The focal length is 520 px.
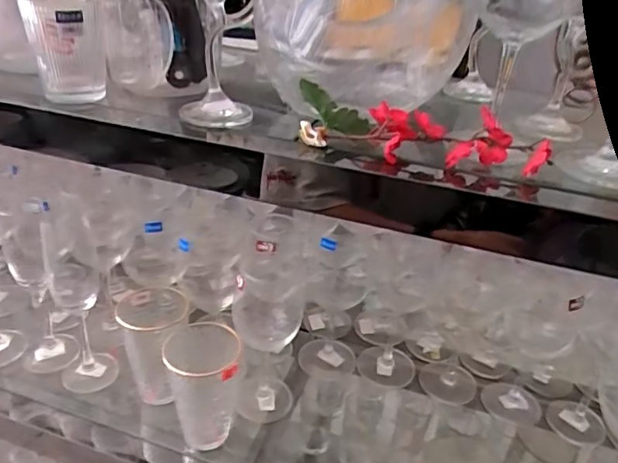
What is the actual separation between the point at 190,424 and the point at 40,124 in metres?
0.361

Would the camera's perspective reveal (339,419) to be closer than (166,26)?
No

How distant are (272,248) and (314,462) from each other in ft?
1.792

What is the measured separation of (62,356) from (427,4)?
1.996 ft

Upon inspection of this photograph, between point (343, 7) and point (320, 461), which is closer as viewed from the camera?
point (343, 7)

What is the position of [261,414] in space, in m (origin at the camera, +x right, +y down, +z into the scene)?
(-0.057, 0.221, 0.631)

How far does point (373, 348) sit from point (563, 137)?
1.220ft

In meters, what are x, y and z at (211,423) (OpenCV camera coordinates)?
(-0.106, 0.211, 0.573)

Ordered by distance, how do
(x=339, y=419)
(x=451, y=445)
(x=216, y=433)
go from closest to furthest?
(x=216, y=433) → (x=451, y=445) → (x=339, y=419)

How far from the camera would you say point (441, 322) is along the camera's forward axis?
788 mm

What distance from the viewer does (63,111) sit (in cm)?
52.5

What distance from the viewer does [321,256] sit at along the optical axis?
0.779 meters

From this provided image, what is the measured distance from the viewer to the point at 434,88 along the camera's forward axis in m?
0.536

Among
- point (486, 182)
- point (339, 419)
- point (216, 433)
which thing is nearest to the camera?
point (486, 182)

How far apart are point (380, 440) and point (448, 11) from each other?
0.751 m

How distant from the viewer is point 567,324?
0.648 meters

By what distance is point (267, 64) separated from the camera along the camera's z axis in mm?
592

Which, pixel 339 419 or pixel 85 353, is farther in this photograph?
pixel 339 419

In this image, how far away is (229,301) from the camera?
62.1 centimetres

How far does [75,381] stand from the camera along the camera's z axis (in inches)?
25.57

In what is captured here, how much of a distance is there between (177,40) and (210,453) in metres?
0.459

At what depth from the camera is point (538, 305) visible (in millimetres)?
658

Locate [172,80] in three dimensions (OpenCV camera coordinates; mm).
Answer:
(-148, -165, 570)
